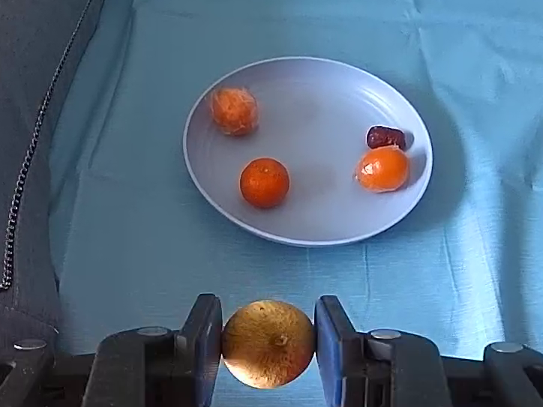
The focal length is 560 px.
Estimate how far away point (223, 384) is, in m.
0.346
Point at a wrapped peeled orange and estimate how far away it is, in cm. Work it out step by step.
Location: (234, 109)
Edges: (208, 112), (258, 112)
Apparent span = 258 - 208 = 50 px
Physical span ≈ 4.1 cm
Depth = focal length · physical span / apparent span = 560 · 4.1 / 50 = 45.9 cm
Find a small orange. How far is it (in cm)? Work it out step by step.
Location: (264, 183)
Edges: (264, 157), (264, 209)
Apparent span = 209 - 157 = 52 px
Physical span ≈ 3.9 cm
Depth = focal length · physical span / apparent span = 560 · 3.9 / 52 = 42.0 cm
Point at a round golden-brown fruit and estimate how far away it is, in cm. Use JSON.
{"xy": [268, 353], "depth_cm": 13.1}
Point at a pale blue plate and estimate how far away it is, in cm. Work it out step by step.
Location: (325, 93)
Edges: (183, 152), (433, 152)
Apparent span = 433 - 183 = 250 px
Physical span ≈ 20.1 cm
Depth = focal length · physical span / apparent span = 560 · 20.1 / 250 = 45.0 cm
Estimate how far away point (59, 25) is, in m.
0.466
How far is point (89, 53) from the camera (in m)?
0.532
